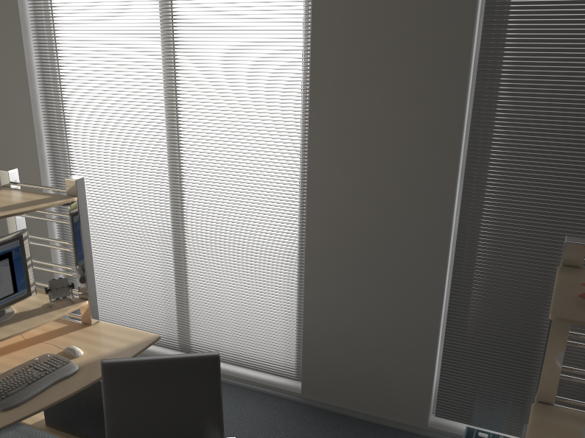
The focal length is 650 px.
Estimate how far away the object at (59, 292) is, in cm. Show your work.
Edges: (44, 288), (75, 288)
True size: about 16.5 cm
Apparent size = 75 - 44 = 31 px
Distance from the camera = focal length * true size / apparent size = 650 * 16.5 / 31 = 346.0 cm
